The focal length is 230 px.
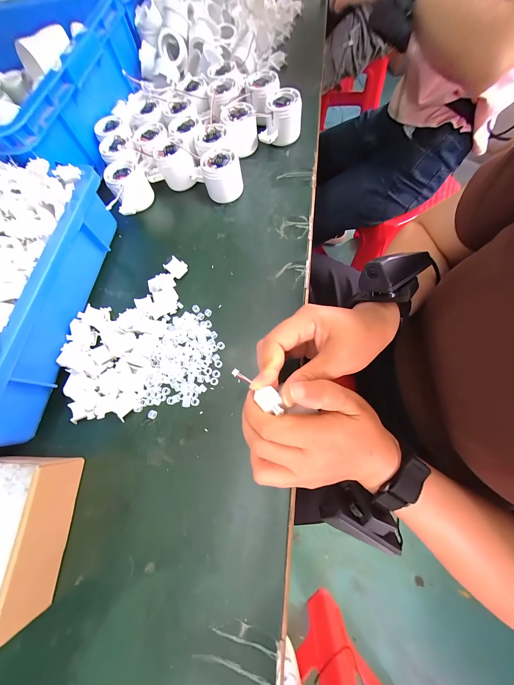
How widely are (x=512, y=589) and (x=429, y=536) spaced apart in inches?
2.61

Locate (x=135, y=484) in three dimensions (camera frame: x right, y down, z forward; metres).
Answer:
(-0.134, 0.157, 0.249)

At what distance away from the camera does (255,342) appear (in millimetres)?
290

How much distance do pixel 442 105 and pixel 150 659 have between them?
97.1 cm

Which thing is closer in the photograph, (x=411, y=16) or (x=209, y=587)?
(x=209, y=587)

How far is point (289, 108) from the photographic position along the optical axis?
0.358 meters

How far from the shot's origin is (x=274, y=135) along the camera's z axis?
374mm

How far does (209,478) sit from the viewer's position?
237mm

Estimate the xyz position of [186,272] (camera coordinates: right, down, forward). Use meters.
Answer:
(-0.103, -0.101, 0.327)

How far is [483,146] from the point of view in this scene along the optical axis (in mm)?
537

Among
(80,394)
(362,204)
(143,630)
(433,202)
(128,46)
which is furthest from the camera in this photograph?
(433,202)

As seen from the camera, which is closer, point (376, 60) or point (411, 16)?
point (411, 16)

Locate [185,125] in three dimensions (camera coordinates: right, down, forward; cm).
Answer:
(-11.7, -35.5, 36.9)

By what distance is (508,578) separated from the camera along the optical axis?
19.3 cm

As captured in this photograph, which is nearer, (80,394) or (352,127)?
(80,394)

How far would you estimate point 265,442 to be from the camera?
0.171 meters

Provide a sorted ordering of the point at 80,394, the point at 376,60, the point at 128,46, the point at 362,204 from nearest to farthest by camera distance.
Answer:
1. the point at 80,394
2. the point at 128,46
3. the point at 362,204
4. the point at 376,60

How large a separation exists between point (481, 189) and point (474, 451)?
23.6 centimetres

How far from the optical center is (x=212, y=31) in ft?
1.490

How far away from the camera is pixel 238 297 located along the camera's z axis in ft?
1.013

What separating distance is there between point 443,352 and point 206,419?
0.828 ft

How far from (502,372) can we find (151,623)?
367mm

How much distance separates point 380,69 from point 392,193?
112.8 centimetres
